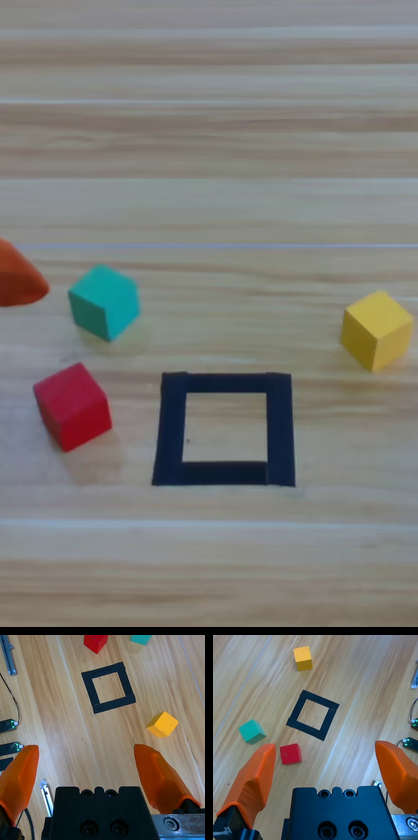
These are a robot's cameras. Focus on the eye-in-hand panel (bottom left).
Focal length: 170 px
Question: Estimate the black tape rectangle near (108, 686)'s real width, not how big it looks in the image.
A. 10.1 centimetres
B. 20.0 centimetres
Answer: A. 10.1 centimetres

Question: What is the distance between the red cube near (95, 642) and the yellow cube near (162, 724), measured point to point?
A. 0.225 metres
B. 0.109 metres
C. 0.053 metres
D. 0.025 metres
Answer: A. 0.225 metres

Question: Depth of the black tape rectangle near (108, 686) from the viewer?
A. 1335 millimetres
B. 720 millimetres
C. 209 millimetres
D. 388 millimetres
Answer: D. 388 millimetres

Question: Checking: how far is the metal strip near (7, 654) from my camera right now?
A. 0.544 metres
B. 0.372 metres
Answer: B. 0.372 metres

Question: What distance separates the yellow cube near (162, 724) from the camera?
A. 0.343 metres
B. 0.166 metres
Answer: A. 0.343 metres

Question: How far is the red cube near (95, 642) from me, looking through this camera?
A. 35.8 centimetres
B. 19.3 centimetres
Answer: A. 35.8 centimetres

